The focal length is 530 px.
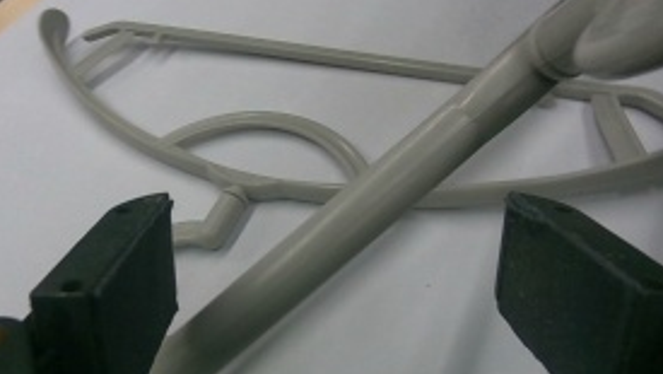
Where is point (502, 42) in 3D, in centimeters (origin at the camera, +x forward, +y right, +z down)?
(28.7, 9.1, -7.8)

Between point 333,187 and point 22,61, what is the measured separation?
27.3cm

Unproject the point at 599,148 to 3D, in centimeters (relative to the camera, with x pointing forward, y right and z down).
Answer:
(23.3, 11.5, -1.7)

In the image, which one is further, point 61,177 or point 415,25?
point 415,25

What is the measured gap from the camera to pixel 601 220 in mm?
210

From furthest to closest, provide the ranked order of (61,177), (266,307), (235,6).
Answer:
(235,6)
(61,177)
(266,307)

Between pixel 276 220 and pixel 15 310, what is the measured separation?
124mm

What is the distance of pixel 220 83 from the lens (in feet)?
1.00

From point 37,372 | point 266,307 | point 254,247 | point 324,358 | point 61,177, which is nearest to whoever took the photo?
point 37,372

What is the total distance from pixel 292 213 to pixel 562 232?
0.16 meters

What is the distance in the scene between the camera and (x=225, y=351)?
135mm

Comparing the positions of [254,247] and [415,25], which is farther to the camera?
[415,25]

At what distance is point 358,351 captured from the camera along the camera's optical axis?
191 mm

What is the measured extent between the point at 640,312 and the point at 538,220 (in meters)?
0.03

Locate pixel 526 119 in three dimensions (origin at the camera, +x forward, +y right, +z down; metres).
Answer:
(0.251, 0.091, -0.031)

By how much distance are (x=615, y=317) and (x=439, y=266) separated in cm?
13.6

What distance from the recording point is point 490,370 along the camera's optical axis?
181mm

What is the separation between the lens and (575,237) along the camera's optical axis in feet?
0.28

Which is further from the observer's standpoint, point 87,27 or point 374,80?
point 87,27

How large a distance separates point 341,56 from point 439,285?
0.15 metres

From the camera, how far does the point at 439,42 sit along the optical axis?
29.6 centimetres

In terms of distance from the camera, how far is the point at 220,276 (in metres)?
0.22

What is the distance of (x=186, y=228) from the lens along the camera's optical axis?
23.1 centimetres
